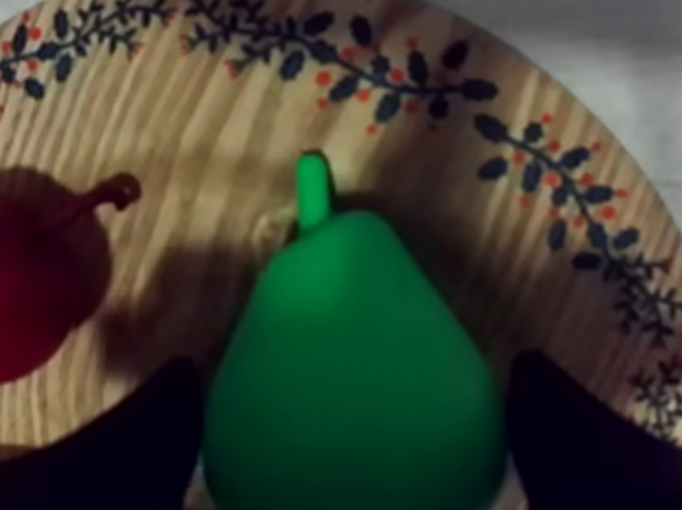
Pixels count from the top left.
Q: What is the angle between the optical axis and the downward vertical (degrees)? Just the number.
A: 9
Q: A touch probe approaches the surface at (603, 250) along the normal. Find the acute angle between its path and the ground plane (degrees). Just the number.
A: 85
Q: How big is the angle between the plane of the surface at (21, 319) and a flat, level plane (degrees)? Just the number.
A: 59
